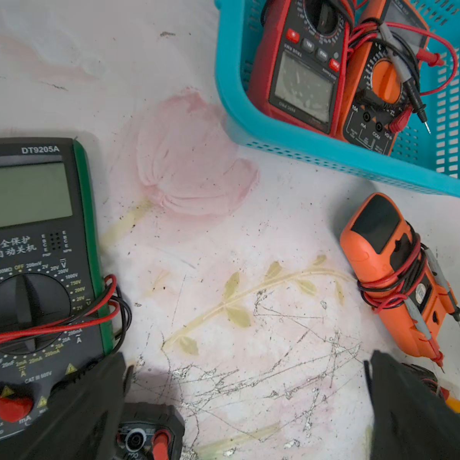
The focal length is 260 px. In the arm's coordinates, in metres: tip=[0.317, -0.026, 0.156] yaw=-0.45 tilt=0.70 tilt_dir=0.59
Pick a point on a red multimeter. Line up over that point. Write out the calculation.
Red multimeter: pixel (298, 67)
Spot straight below the gripper: (185, 306)
Gap right in the image ≈ 0.078 m
Gap up in the image ≈ 0.185 m
Image right, in the arm's axes = (cos(yaw), sin(yaw)) = (cos(-0.45), sin(-0.45)) = (0.900, -0.435)
Image up, in the arm's axes = (-sin(yaw), cos(yaw)) = (0.435, 0.900)
Move = gap right × image right + gap up × image up = 0.078 × (0.900, -0.435) + 0.185 × (0.435, 0.900) = (0.151, 0.133) m
New position = tip + move = (0.317, -0.026) + (0.151, 0.133) = (0.468, 0.107) m
Length of the move = √(0.151² + 0.133²) = 0.201 m
Lined up already (within 0.02 m)? 0.201 ≥ 0.02, so no
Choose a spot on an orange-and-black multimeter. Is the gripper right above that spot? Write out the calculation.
Orange-and-black multimeter: pixel (378, 80)
Spot straight below the gripper: (185, 306)
Gap right in the image ≈ 0.182 m
Gap up in the image ≈ 0.207 m
Image right, in the arm's axes = (cos(yaw), sin(yaw)) = (cos(-0.45), sin(-0.45)) = (0.900, -0.435)
Image up, in the arm's axes = (-sin(yaw), cos(yaw)) = (0.435, 0.900)
Move = gap right × image right + gap up × image up = 0.182 × (0.900, -0.435) + 0.207 × (0.435, 0.900) = (0.254, 0.107) m
New position = tip + move = (0.317, -0.026) + (0.254, 0.107) = (0.571, 0.081) m
Length of the move = √(0.254² + 0.107²) = 0.276 m
Lined up (within 0.02 m)? 0.276 ≥ 0.02, so no
